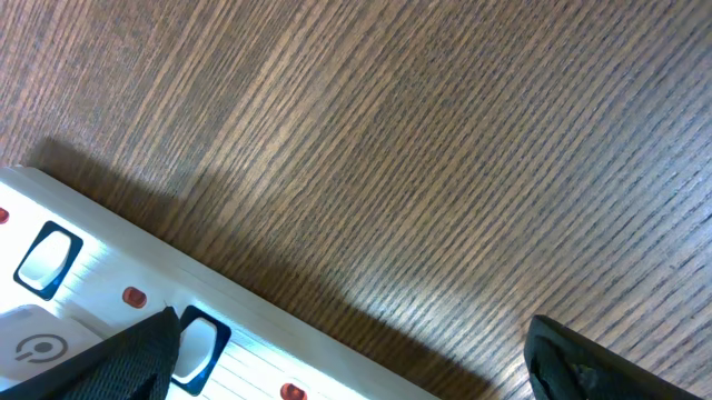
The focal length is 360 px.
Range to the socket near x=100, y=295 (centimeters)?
The z-distance from the camera to the socket near x=100, y=295 is 10.8 cm.
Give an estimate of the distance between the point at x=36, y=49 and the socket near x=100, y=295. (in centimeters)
A straight line from the point at x=36, y=49 to the socket near x=100, y=295 would be 9.4 cm long.
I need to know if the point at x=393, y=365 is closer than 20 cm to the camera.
yes
